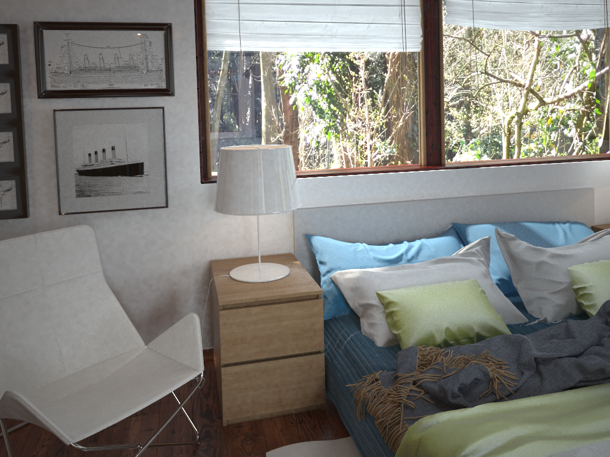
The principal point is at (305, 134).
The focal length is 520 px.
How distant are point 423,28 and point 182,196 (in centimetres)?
166

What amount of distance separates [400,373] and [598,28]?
8.75 ft

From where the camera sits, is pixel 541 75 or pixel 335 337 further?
pixel 541 75

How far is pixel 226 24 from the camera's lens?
2.75 meters

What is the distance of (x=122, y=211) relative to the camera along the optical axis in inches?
101

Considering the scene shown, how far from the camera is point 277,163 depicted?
2261 mm

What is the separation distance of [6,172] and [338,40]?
178 centimetres

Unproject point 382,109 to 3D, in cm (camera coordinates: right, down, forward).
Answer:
(45, -15, 302)

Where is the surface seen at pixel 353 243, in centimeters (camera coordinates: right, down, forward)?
(25, 57, 270)

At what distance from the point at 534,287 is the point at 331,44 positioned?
1598mm

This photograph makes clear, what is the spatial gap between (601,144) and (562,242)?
911 mm

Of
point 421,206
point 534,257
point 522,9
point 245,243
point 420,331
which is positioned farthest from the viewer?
point 522,9

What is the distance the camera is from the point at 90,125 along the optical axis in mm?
2478

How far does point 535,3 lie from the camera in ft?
10.5

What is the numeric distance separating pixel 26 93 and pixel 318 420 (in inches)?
76.9

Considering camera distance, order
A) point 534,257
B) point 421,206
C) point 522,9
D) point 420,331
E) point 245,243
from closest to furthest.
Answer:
point 420,331 < point 534,257 < point 245,243 < point 421,206 < point 522,9

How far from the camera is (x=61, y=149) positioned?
8.05 ft

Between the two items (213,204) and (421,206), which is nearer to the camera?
(213,204)

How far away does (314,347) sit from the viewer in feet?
7.06

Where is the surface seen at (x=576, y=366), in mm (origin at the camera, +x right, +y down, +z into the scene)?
(874, 748, 1671)

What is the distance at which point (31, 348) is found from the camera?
75.6 inches

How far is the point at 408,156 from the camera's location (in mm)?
3064

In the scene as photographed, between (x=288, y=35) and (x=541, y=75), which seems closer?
(x=288, y=35)
